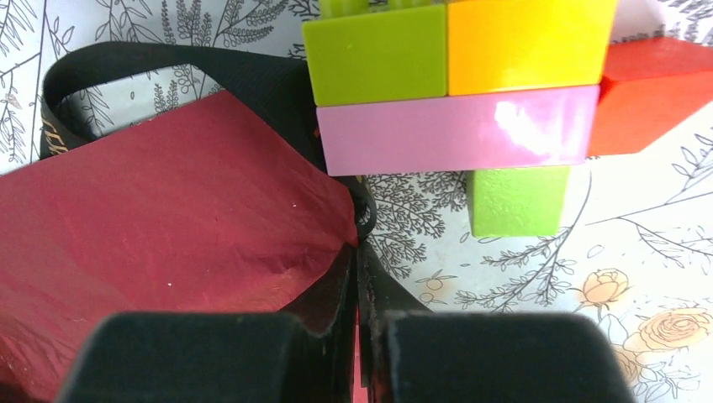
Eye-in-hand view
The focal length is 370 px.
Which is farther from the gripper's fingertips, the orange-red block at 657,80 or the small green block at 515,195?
The orange-red block
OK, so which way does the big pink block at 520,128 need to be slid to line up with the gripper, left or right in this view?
Left
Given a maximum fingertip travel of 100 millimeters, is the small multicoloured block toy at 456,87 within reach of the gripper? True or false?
True
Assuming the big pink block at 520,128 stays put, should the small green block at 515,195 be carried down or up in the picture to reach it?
Up
